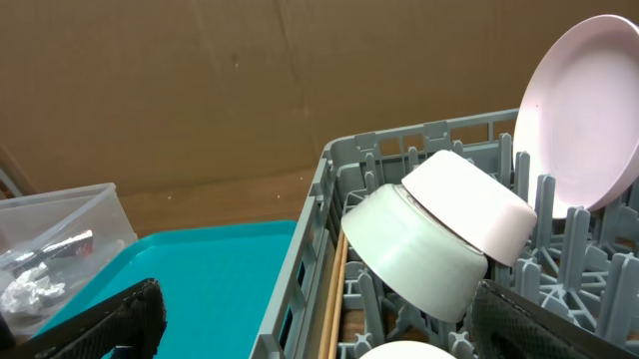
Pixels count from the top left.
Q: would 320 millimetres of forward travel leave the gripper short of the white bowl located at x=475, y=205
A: nope
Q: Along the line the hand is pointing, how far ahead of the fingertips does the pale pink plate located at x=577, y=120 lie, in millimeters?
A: about 236 millimetres
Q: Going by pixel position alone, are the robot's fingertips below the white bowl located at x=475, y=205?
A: yep
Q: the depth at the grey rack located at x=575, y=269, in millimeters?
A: about 251 millimetres
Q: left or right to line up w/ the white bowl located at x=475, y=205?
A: right
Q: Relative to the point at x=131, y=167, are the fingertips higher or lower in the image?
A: lower
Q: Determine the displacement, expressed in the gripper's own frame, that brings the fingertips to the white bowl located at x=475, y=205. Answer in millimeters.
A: right 118 millimetres / down 48 millimetres / forward 141 millimetres
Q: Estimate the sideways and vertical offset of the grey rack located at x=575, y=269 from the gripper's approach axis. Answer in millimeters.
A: right 202 millimetres / down 98 millimetres
